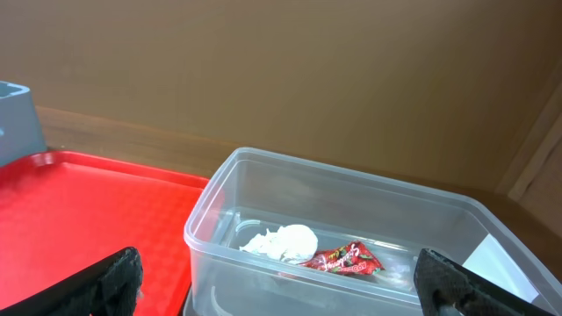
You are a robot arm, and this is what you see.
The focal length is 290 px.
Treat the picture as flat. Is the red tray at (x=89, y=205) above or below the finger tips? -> Above
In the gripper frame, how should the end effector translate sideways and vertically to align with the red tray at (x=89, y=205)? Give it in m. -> Left 0.245 m, down 0.137 m
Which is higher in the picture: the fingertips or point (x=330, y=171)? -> Point (x=330, y=171)
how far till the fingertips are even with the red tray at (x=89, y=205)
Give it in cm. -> 23.0 cm
